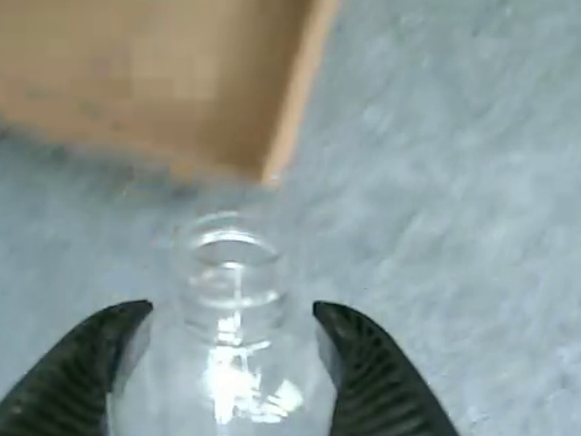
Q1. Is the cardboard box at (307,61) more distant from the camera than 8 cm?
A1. yes

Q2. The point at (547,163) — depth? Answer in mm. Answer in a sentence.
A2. The point at (547,163) is at a depth of 236 mm.

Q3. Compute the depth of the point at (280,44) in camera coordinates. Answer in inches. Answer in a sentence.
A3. The range from the camera to the point at (280,44) is 8.5 in.

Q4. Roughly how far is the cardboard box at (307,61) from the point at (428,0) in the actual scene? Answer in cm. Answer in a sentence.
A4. The 3D distance between the cardboard box at (307,61) and the point at (428,0) comes to 6.8 cm.

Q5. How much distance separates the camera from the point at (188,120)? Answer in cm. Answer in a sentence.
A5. The camera sees the point at (188,120) at a depth of 22.0 cm.

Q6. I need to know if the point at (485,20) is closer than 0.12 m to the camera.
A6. no

